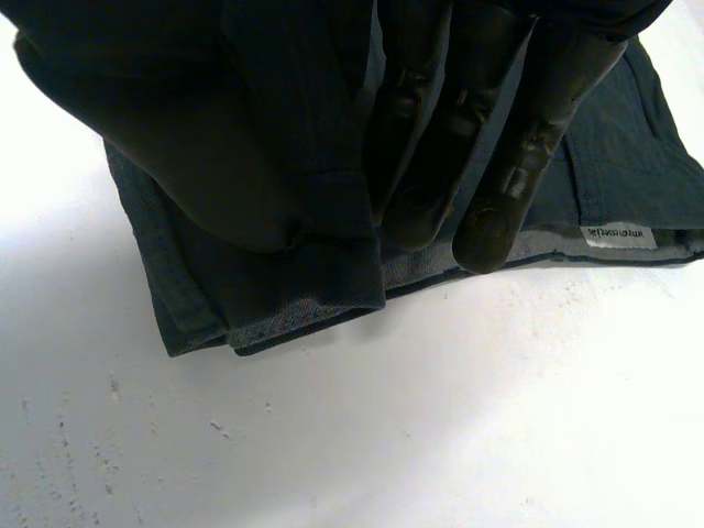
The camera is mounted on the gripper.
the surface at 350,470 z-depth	14.3 cm
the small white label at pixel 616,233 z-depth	23.3 cm
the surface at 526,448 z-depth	17.7 cm
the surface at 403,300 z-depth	17.3 cm
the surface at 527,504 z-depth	16.9 cm
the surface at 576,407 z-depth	19.7 cm
